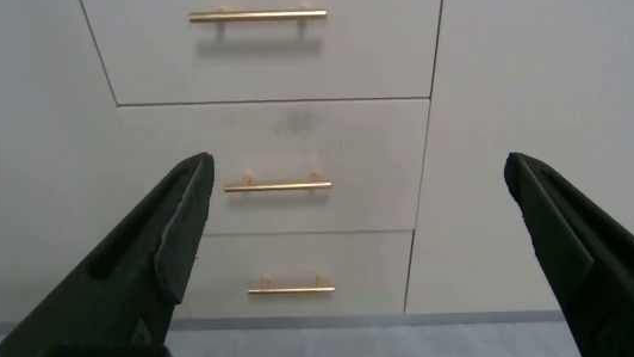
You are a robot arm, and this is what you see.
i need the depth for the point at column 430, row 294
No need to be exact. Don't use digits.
Seventy-nine centimetres.
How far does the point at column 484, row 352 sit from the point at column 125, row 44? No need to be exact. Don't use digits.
Seventy-nine centimetres.
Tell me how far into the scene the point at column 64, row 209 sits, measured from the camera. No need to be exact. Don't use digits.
Sixty-five centimetres.
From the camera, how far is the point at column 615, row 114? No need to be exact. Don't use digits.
Fifty-two centimetres.
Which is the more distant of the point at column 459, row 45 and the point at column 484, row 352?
The point at column 484, row 352.
